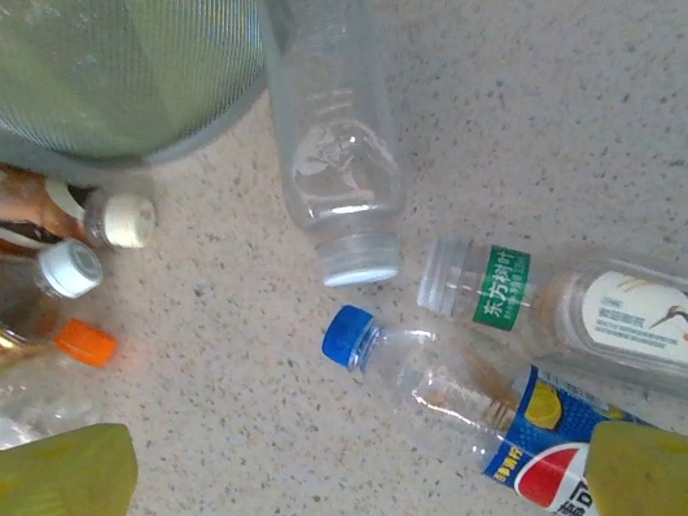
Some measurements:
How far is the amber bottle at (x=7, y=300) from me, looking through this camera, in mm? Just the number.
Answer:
271
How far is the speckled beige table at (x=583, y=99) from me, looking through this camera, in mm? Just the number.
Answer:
292
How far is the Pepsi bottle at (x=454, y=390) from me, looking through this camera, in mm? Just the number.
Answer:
244
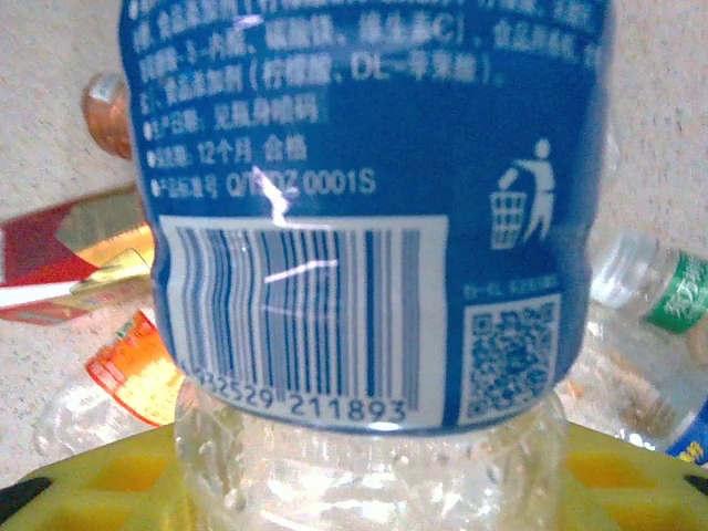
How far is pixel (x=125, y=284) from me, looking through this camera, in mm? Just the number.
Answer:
263
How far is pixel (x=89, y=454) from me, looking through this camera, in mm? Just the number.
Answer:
70
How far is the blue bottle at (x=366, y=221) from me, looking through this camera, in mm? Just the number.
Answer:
54
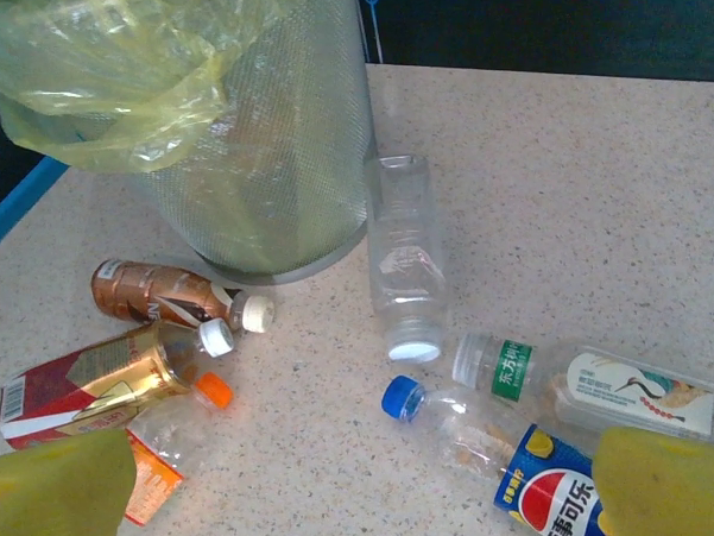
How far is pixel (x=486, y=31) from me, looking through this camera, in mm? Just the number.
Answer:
532
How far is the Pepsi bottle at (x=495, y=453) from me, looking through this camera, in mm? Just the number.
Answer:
279
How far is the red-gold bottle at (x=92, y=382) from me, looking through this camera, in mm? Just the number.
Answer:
352
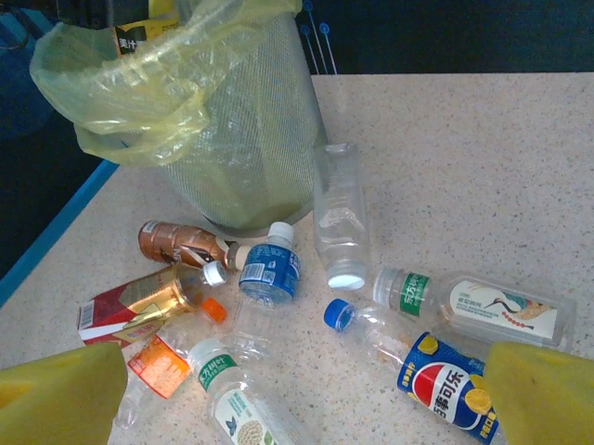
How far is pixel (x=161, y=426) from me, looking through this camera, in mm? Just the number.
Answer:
394
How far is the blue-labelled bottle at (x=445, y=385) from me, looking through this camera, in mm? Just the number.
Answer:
279
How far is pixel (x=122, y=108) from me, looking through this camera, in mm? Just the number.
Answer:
293
